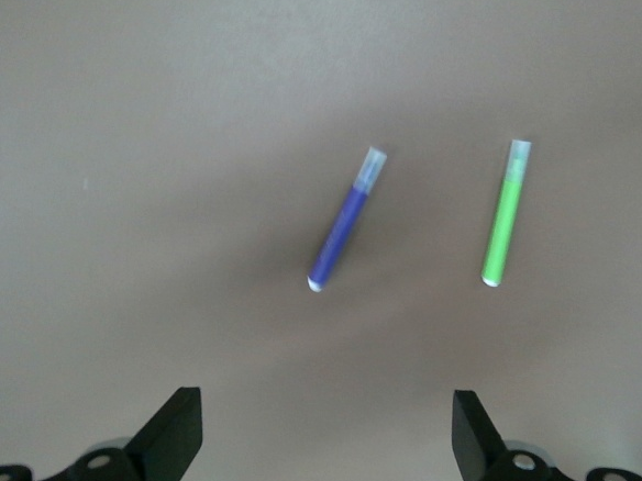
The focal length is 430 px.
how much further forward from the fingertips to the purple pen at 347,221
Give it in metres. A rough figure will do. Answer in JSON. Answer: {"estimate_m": 0.20}
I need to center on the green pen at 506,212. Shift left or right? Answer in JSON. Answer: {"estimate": "right"}
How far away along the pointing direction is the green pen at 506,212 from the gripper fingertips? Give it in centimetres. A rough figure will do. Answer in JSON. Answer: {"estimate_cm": 21}
